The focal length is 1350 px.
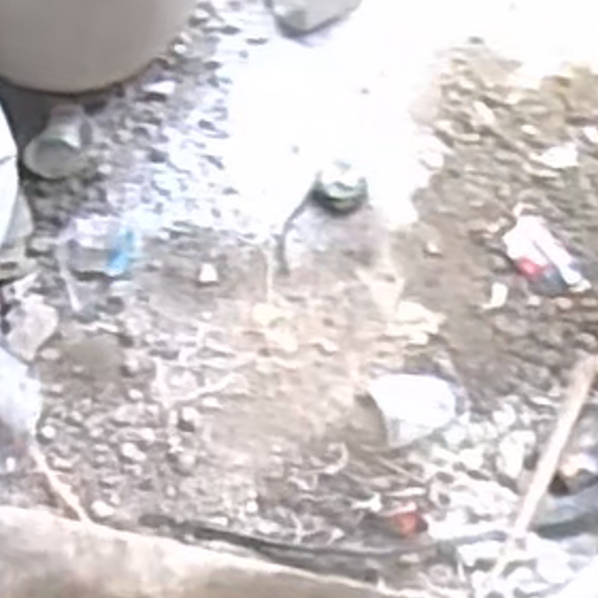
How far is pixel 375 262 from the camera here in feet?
5.149

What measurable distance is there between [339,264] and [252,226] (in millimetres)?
110

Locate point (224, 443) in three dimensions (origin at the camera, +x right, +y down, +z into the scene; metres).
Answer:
(-0.082, 0.159, 1.491)

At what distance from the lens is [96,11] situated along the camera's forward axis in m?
1.337

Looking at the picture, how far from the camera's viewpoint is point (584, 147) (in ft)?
5.339

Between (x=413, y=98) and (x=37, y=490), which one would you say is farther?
(x=413, y=98)

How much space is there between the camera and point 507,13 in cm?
164.7

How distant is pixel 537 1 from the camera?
164.4cm

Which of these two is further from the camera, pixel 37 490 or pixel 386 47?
pixel 386 47

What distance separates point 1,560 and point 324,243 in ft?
1.691

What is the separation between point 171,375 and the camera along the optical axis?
1.505 meters

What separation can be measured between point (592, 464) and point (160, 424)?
1.532ft

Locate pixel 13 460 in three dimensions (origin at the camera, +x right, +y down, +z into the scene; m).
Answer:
(-0.309, 0.175, 1.452)

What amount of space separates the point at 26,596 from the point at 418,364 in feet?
1.641

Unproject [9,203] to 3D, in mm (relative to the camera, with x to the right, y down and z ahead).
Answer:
(-294, -97, 1352)

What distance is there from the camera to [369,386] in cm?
152.6

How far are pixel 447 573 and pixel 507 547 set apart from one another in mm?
69

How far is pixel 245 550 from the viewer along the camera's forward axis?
1448mm

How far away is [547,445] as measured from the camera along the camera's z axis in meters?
1.501

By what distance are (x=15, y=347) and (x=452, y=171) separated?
1.804 ft
